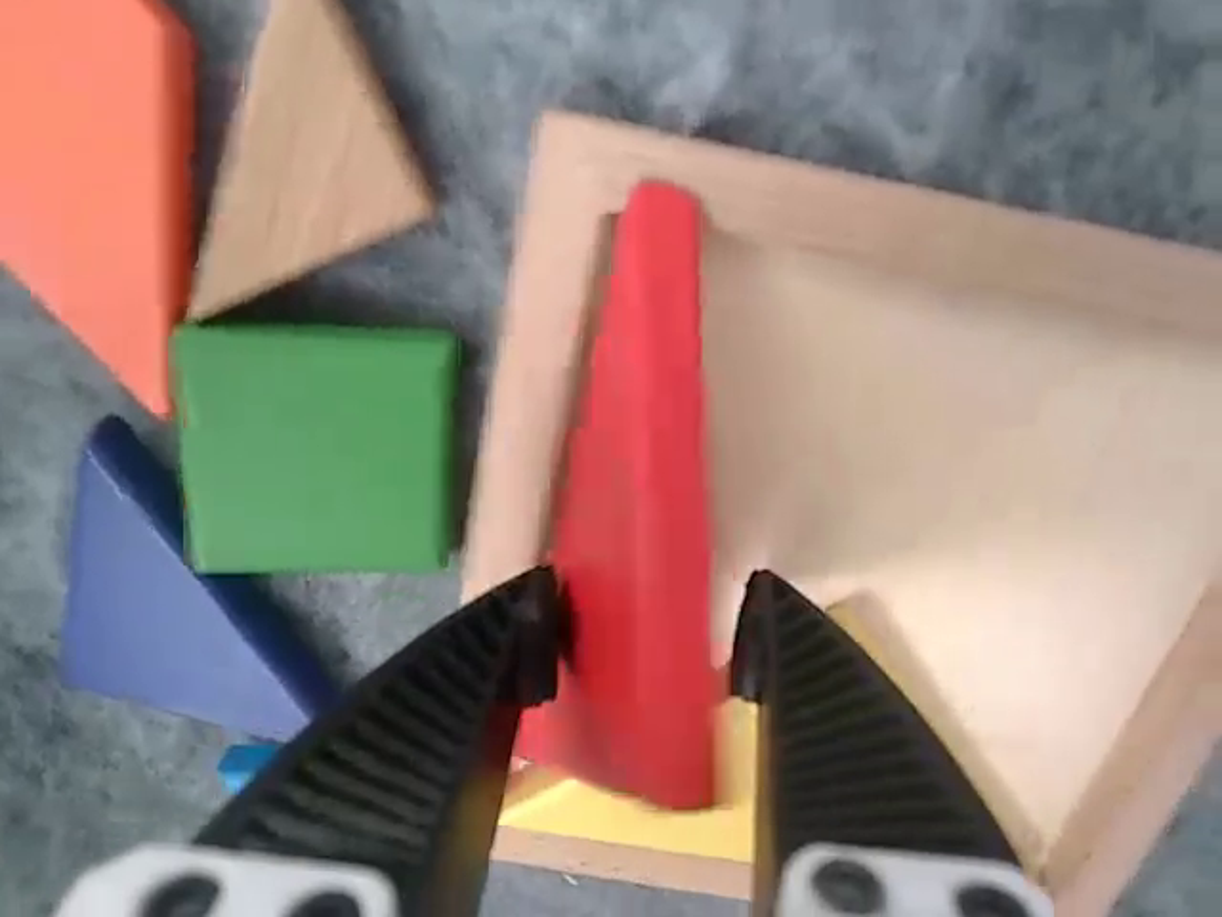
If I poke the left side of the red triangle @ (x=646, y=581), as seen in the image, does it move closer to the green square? No
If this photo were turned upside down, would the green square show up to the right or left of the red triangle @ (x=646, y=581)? Right
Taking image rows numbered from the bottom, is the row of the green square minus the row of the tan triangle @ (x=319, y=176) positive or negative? Negative
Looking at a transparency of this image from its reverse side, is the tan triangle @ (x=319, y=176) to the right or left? Right
